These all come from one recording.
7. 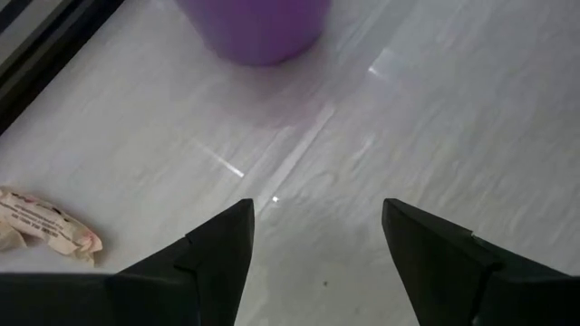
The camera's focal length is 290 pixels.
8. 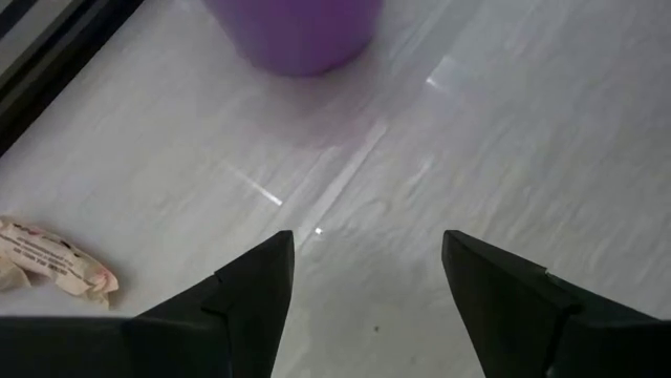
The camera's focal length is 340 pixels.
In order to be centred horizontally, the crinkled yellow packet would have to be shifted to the right.
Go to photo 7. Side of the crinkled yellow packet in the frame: left.
